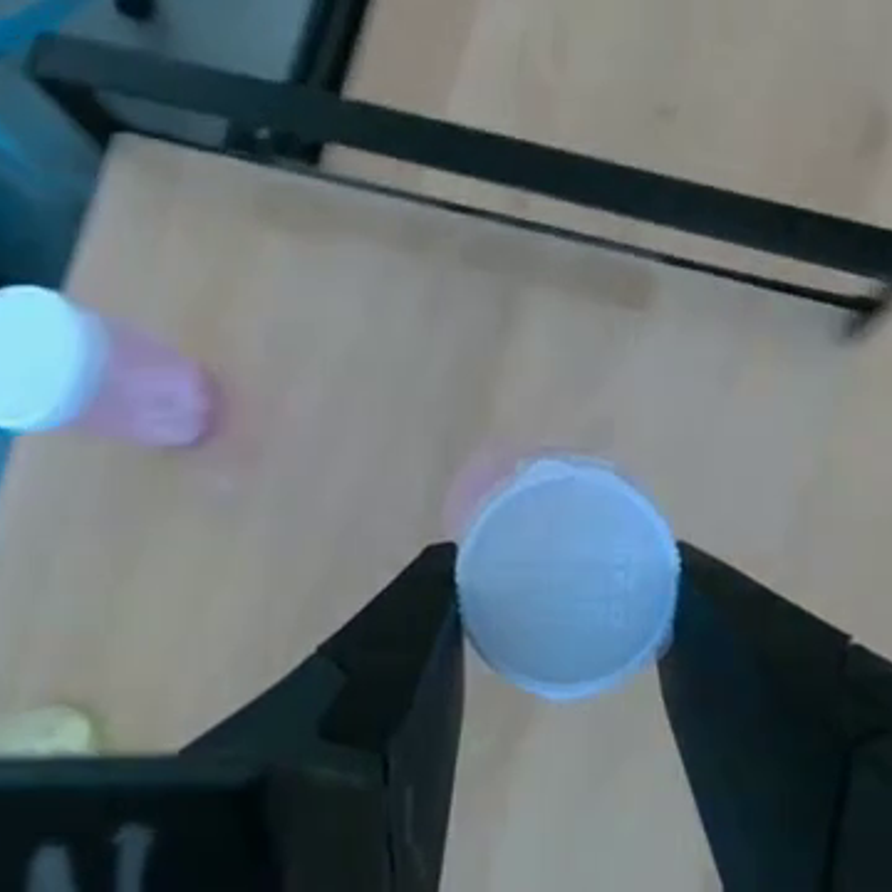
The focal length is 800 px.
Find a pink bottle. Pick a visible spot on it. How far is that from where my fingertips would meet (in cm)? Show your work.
Where the fingertips would meet: pixel (569, 572), depth ≈ 10.9 cm
Pink bottle: pixel (53, 367), depth ≈ 14.4 cm
Forward = object depth - fingertip depth = 14.4 - 10.9 = 3.5 cm
Right of the fingertips ≈ -9.1 cm
Down from the fingertips ≈ -3.1 cm
Distance = √(forward² + right² + down²) = √(3.5² + (-9.1)² + (-3.1)²) = 10.2 cm
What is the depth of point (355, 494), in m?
0.197
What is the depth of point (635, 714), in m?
0.183
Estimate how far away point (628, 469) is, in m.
0.190
